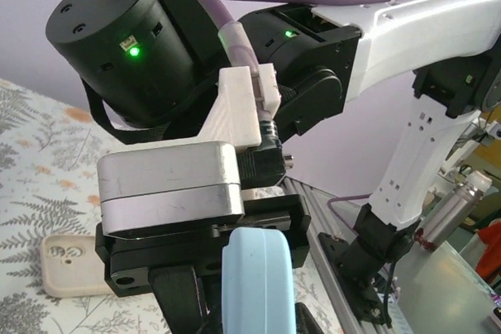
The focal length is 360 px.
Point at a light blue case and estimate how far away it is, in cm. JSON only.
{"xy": [258, 310], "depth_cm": 7.4}
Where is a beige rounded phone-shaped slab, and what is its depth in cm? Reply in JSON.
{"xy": [70, 262], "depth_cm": 36.4}
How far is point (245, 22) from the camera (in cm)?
24.0
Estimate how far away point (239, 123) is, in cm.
11.4
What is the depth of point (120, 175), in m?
0.102
